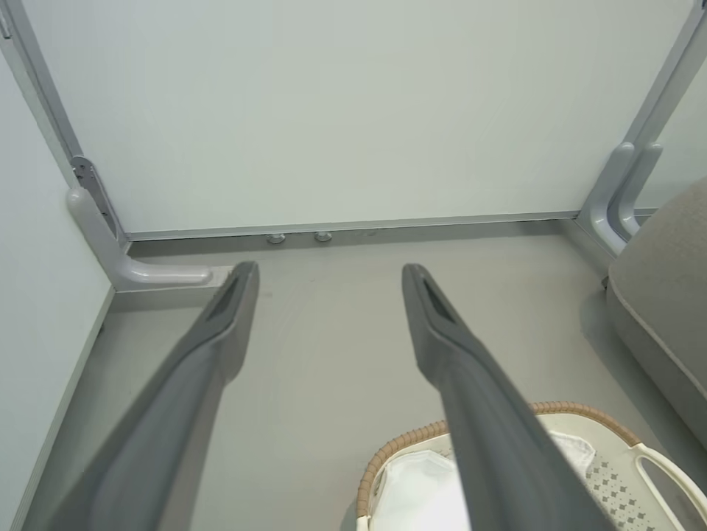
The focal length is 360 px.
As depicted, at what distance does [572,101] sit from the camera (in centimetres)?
62.5

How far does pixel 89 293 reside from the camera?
463 millimetres

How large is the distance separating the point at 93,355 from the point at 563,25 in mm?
811

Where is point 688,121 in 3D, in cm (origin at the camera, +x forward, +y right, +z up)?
(69.4, 62.7, 27.0)

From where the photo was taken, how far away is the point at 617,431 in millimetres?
379

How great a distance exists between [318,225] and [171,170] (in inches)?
10.97

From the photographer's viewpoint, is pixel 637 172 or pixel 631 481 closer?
pixel 631 481

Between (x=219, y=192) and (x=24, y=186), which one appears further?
(x=219, y=192)

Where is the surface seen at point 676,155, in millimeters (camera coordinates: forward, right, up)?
(745, 644, 219)

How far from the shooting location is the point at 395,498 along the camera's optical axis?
343mm

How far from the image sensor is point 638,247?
1.806 ft

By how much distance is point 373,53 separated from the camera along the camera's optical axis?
0.502m

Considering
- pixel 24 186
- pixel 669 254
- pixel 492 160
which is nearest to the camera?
pixel 24 186

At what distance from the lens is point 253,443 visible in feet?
1.500

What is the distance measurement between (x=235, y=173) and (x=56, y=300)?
1.042 ft

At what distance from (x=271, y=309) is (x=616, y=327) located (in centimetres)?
56.2

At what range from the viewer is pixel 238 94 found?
0.500 metres

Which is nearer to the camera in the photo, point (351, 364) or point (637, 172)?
point (351, 364)

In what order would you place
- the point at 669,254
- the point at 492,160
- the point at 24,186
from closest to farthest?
the point at 24,186 < the point at 669,254 < the point at 492,160

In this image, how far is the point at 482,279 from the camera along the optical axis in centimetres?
72.6

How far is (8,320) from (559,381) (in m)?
0.718

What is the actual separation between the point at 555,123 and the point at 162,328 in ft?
2.389

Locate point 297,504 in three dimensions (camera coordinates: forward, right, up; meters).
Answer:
(0.417, -0.064, -0.277)
